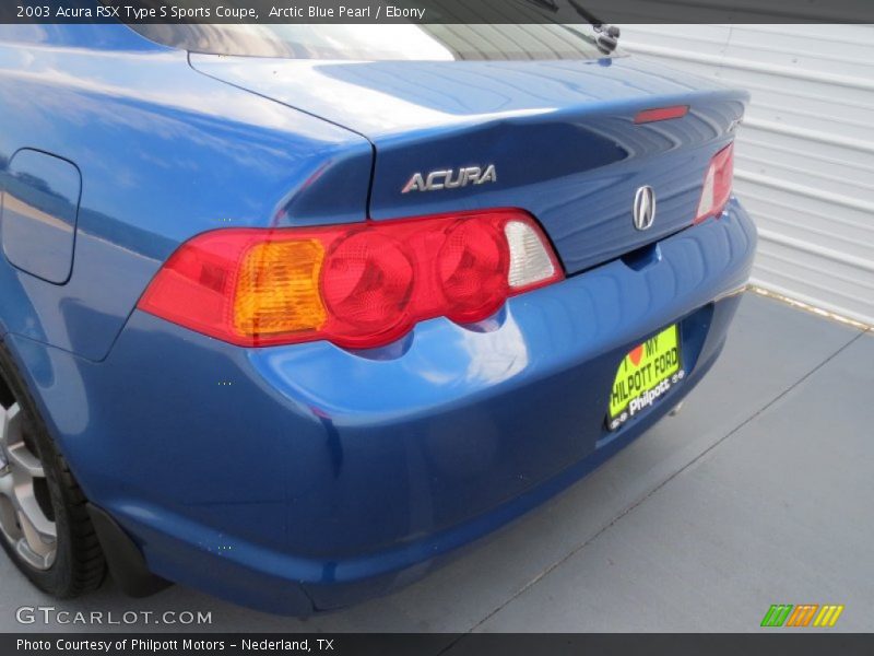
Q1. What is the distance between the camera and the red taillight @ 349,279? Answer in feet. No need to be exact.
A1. Roughly 6 feet.

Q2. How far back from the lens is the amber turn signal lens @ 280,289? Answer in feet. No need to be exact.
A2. Roughly 6 feet.

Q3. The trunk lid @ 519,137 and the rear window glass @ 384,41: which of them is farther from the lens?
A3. The rear window glass.

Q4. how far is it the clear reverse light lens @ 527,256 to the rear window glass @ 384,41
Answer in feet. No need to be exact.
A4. Roughly 2 feet.

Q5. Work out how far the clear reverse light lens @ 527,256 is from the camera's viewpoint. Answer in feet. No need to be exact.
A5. Roughly 7 feet.

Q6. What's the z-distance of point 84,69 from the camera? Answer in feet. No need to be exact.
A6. Roughly 7 feet.

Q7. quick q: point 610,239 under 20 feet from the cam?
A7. Yes.

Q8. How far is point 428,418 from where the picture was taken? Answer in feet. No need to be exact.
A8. Roughly 6 feet.

